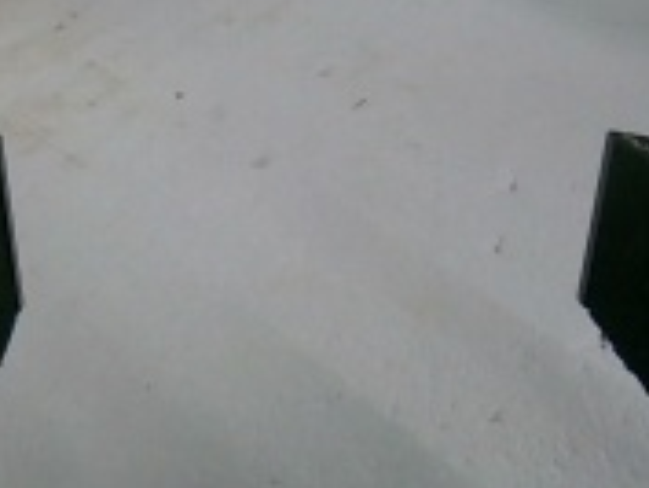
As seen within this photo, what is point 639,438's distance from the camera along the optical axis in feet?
0.460

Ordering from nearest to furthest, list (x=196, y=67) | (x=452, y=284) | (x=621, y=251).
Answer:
(x=621, y=251) → (x=452, y=284) → (x=196, y=67)

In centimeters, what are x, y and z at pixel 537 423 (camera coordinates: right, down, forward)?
(3.5, 3.0, 14.0)

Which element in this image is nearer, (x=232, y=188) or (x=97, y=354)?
(x=97, y=354)

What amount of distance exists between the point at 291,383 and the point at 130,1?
0.436 feet

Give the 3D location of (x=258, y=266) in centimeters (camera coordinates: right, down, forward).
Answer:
(-1.4, 0.4, 15.8)

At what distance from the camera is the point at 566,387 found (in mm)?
146

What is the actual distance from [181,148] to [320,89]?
4.0 centimetres

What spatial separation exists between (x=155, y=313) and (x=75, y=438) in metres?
0.029

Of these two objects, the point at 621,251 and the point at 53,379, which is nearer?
the point at 621,251

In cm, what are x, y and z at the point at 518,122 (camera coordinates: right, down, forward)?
(4.6, -2.9, 19.6)

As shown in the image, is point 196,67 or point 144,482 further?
point 196,67

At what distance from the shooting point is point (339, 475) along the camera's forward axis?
0.427 feet

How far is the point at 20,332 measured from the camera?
5.61 inches

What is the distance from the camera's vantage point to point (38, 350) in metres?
0.140

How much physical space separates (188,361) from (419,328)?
0.043 meters

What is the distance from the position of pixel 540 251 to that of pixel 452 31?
8.1cm

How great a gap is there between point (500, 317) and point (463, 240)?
0.020 metres

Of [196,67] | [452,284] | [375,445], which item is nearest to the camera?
[375,445]

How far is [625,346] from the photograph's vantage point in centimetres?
10.8

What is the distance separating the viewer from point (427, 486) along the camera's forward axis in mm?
130

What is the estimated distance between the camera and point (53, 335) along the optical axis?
5.61 inches

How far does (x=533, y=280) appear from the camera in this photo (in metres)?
0.162
